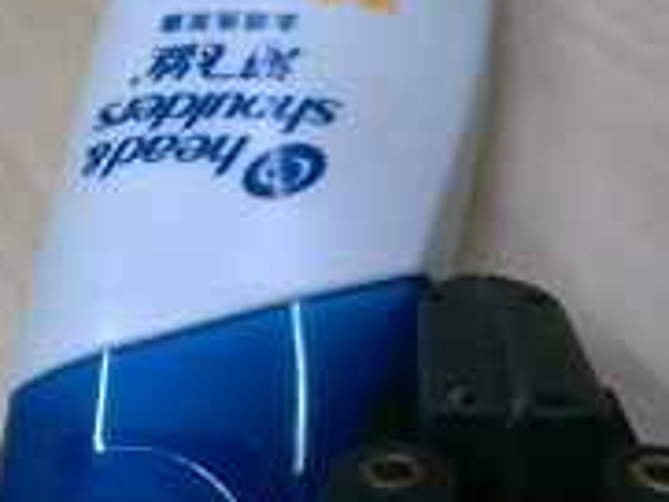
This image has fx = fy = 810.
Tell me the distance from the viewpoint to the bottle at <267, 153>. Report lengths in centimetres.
11.6 cm
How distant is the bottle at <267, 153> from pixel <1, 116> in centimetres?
7.2 cm
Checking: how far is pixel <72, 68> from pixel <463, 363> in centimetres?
11.5 cm
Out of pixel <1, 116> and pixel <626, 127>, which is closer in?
Pixel <626, 127>
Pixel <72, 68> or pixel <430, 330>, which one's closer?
Pixel <430, 330>
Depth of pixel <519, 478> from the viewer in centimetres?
7.2 cm
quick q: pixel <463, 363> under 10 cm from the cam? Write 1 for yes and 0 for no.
1
